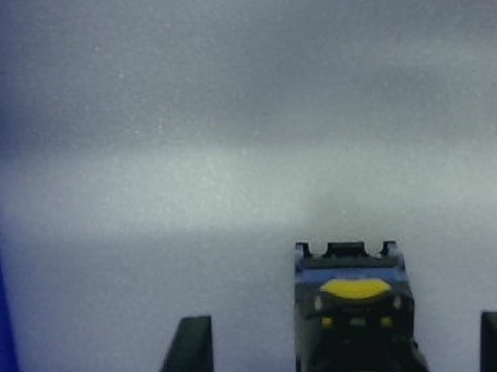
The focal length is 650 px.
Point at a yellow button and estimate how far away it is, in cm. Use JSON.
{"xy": [347, 289], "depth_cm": 17.1}
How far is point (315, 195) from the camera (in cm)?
21.1
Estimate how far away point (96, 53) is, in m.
0.20
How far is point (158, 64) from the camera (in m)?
0.20
